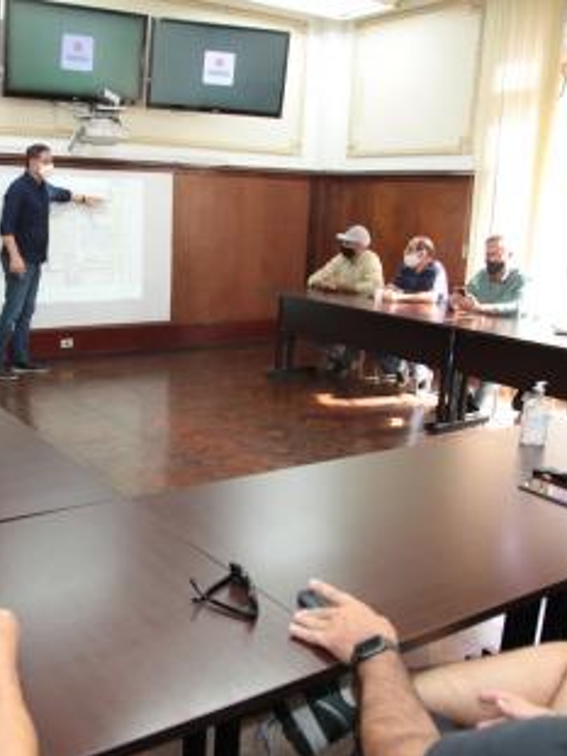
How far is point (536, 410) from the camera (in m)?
2.141
